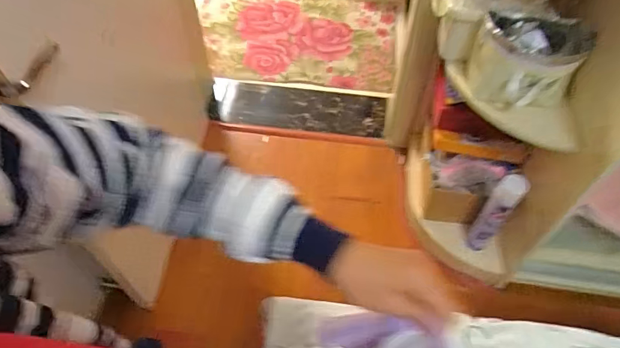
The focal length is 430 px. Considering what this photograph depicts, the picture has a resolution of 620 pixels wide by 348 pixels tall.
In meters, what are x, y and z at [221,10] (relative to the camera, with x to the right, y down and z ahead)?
(-0.504, -0.931, 2.437)

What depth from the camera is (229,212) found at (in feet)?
1.229

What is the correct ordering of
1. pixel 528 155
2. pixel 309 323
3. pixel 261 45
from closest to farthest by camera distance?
pixel 309 323 < pixel 528 155 < pixel 261 45

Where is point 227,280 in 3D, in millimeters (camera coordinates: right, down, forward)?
(-309, 399, 1604)

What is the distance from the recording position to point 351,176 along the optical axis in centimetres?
187.5

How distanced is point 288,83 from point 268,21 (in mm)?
529

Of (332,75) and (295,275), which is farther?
(332,75)

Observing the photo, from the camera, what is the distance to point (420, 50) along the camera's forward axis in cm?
182.6

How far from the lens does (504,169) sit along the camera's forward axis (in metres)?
1.352

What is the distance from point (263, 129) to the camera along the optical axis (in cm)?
186.4

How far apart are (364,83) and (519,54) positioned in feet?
3.625

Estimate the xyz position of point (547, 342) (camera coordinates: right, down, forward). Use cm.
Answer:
(47.7, 33.8, 86.0)

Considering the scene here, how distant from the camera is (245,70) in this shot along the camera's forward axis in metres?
2.093

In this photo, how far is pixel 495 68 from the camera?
41.39 inches

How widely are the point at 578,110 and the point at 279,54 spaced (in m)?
1.545

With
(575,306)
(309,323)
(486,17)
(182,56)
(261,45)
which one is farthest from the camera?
(261,45)

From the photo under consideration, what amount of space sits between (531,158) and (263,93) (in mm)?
1201

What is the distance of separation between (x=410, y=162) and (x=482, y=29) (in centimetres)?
80.0

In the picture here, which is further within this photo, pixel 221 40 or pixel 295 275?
pixel 221 40

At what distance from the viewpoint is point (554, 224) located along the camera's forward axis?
116.9 cm

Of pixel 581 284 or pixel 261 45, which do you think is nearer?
pixel 581 284

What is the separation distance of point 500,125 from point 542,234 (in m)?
0.342

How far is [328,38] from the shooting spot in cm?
228.0
